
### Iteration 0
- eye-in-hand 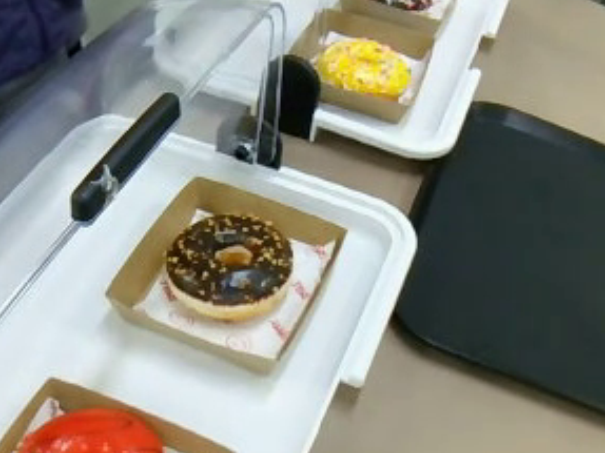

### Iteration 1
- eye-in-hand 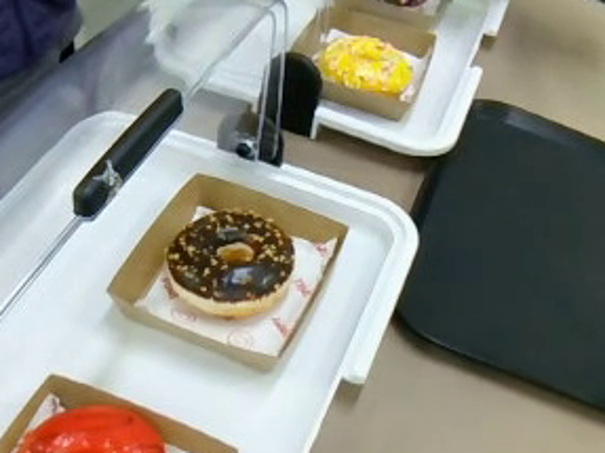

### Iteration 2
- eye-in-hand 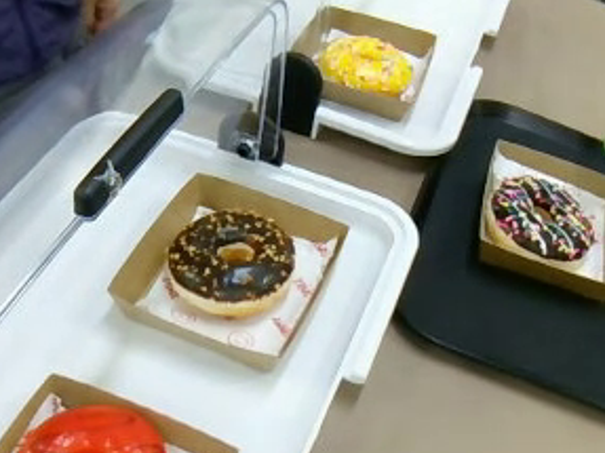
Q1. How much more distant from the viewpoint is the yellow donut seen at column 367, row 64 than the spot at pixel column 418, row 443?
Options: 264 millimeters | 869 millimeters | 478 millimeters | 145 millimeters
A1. 264 millimeters

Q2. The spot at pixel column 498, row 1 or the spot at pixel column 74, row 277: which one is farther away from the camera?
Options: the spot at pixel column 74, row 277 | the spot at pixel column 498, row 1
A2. the spot at pixel column 498, row 1

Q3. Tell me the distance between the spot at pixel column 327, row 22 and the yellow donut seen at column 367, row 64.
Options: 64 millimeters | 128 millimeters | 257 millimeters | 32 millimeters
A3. 128 millimeters

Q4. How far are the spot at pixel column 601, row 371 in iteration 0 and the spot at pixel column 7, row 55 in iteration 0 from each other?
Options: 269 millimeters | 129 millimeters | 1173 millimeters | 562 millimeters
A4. 562 millimeters

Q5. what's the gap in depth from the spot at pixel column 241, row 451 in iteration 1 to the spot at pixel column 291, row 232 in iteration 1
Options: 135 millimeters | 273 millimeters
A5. 135 millimeters

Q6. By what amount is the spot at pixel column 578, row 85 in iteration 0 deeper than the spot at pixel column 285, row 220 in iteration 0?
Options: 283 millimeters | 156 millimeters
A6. 283 millimeters

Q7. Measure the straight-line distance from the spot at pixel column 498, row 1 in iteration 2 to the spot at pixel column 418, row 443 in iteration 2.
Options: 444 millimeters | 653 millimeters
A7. 653 millimeters

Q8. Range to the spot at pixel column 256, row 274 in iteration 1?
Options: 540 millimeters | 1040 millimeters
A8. 540 millimeters

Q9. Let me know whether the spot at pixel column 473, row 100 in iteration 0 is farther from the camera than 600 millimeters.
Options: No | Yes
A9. Yes

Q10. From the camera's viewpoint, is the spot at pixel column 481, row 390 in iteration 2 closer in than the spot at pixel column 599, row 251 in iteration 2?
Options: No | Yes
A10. Yes

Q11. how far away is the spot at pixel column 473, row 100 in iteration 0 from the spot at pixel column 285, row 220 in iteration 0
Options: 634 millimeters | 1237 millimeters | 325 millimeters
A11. 325 millimeters

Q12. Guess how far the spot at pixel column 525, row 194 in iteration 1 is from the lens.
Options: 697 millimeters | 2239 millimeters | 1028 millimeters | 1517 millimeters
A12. 697 millimeters

